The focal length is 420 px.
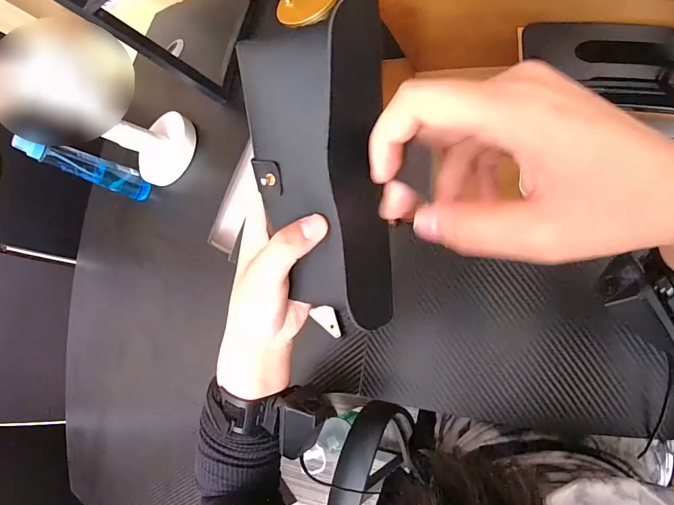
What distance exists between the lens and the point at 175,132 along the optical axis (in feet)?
1.69

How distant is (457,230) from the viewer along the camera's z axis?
0.14 meters

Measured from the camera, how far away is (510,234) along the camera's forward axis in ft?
0.42

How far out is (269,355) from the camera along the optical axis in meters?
0.27

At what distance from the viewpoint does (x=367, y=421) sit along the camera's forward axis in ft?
1.66

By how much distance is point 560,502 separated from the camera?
0.18 meters

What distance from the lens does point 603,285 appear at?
0.17m

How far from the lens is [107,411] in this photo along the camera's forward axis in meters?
0.54

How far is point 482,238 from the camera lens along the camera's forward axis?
5.25 inches

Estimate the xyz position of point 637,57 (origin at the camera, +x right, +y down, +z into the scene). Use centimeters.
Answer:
(26.2, -18.0, 26.7)
